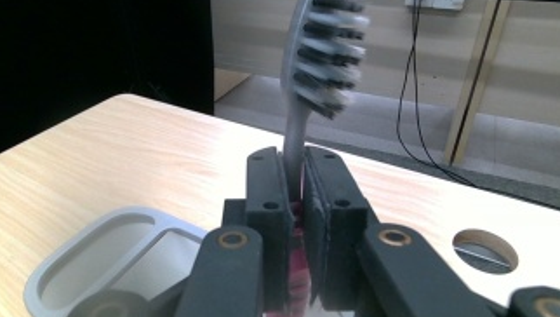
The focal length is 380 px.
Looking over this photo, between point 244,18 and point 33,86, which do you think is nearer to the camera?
point 33,86

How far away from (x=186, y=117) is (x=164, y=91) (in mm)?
1007

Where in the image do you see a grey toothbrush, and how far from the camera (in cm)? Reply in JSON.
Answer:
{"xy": [320, 44], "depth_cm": 9.0}

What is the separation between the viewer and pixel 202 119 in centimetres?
53.5

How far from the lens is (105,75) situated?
1.246m

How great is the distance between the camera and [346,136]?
1.744m

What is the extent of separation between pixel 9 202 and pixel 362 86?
1342 mm

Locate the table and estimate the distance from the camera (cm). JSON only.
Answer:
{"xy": [486, 251], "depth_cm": 35.1}

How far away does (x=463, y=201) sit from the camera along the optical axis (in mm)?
386

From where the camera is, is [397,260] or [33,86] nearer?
[397,260]

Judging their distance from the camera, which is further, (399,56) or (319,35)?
(399,56)

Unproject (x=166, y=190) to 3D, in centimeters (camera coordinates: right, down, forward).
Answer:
(-12.4, 3.5, 40.5)

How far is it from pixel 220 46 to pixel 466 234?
155.6cm

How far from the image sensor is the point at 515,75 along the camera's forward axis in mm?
1279

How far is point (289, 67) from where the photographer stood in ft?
0.309

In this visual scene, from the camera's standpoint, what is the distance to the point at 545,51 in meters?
1.210

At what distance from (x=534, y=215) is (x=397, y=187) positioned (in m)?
0.125

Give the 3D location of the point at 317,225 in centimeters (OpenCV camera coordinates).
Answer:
(0.8, 1.5, 8.5)

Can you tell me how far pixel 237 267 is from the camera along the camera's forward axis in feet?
0.207
